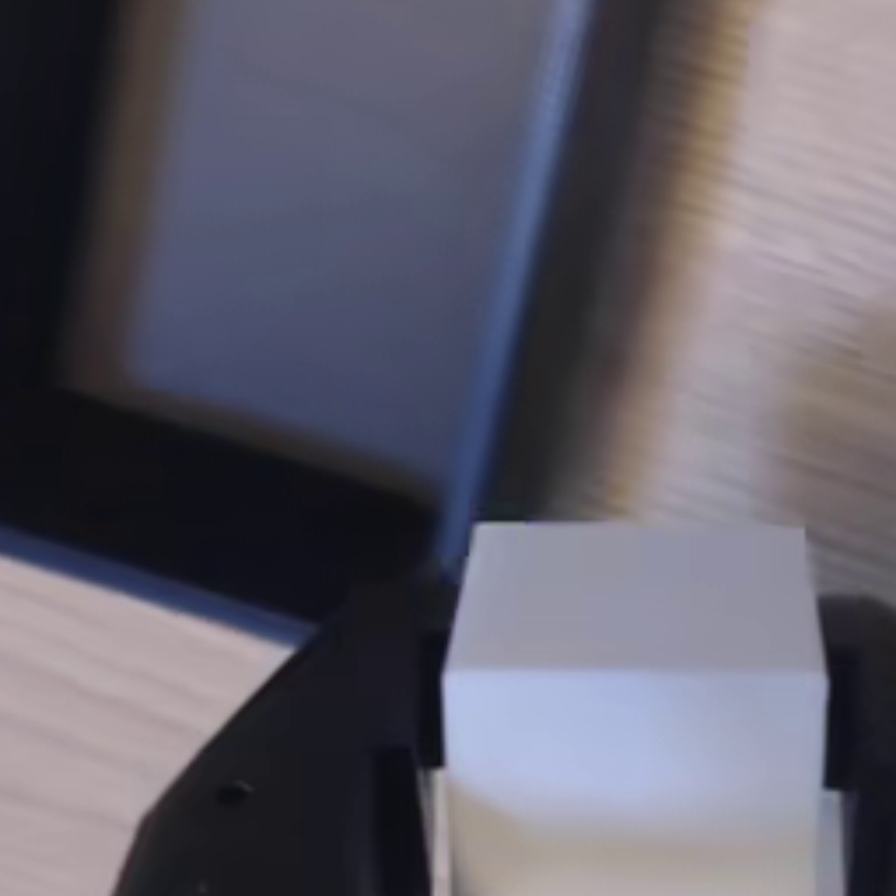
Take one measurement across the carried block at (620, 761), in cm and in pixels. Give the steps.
True size ~ 3.4 cm
Edge pixels: (446, 761), (820, 761)
Size in the image = 820 - 446 = 374 px
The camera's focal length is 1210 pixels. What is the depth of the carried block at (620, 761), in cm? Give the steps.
Depth = focal length * true size / size in the image = 1210 * 3.4 / 374 = 11.0 cm
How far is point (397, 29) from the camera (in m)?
0.161
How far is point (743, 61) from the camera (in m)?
0.164
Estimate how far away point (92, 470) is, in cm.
16.3
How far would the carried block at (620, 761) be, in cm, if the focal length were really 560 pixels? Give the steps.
Depth = focal length * true size / size in the image = 560 * 3.4 / 374 = 5.1 cm
